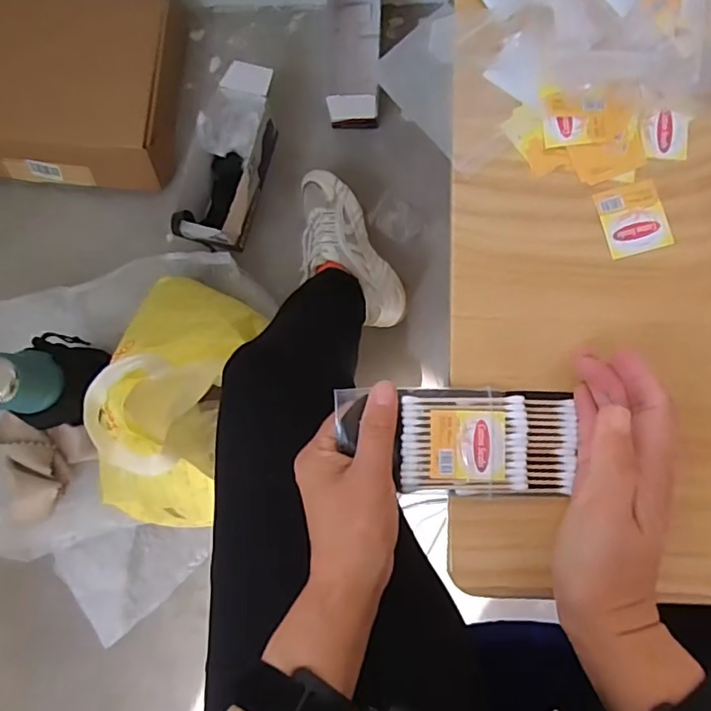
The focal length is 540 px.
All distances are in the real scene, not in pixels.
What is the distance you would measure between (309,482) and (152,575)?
26.36 inches

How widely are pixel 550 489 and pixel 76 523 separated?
2.429 feet

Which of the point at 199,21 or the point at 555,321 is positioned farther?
the point at 199,21

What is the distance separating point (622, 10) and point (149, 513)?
2.530ft

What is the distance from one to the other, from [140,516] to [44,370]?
0.818 feet

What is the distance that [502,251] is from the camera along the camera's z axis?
13.11 inches

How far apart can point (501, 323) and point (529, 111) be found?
13.7 centimetres

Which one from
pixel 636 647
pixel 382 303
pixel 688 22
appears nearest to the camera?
pixel 636 647

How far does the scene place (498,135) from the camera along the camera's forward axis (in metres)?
0.342

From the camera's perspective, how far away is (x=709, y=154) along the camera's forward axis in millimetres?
338

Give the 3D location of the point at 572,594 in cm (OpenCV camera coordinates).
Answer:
(9.9, 10.9, 24.9)

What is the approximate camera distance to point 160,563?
33.71 inches

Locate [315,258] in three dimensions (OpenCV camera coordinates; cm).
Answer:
(-5.7, -13.9, 78.4)

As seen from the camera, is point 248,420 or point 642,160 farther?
point 248,420

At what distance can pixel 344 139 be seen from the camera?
90.6cm

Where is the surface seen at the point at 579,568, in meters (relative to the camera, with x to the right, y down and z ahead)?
(0.100, 0.095, 0.244)

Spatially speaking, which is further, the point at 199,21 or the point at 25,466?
the point at 199,21

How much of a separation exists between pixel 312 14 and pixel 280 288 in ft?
1.536

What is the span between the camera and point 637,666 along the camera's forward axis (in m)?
0.232

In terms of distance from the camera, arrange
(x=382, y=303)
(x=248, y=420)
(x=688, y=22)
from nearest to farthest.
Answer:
(x=688, y=22) → (x=248, y=420) → (x=382, y=303)

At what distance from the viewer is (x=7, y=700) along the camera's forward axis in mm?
943

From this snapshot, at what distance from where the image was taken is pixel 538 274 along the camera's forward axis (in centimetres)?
33.3

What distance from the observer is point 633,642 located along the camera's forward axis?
9.31 inches
